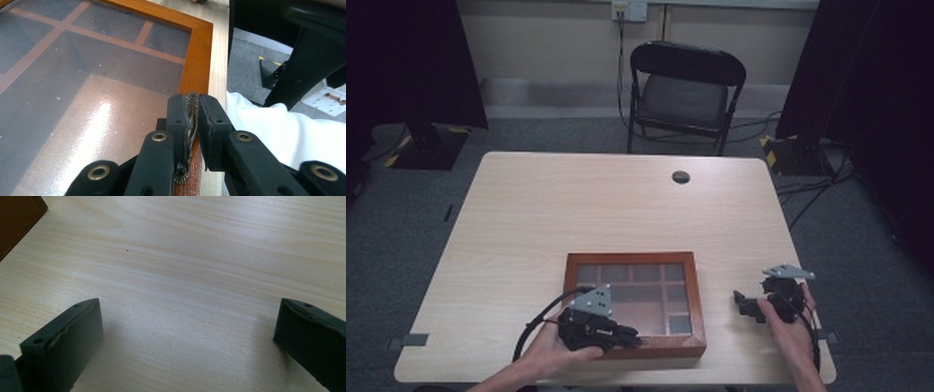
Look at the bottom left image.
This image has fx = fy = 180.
Operator: camera to the box near <16, 220> distance pls
Robot: The camera is 4.9 inches from the box near <16, 220>.
Operator: Please tell me the depth of the spot at pixel <202, 233> as seen from the camera.
Robot: The spot at pixel <202, 233> sits about 5.2 inches away.
Operator: Compared to the spot at pixel <307, 341>, how much farther from the lens is the spot at pixel <244, 228>?
Robot: Around 2.7 inches deeper.
Operator: Which has the lower depth value, the spot at pixel <27, 328> or the spot at pixel <100, 251>?
Robot: The spot at pixel <27, 328> is closest.
Operator: Between the spot at pixel <43, 222> and the box near <16, 220>, what's the distance?
Robot: ~0.7 inches
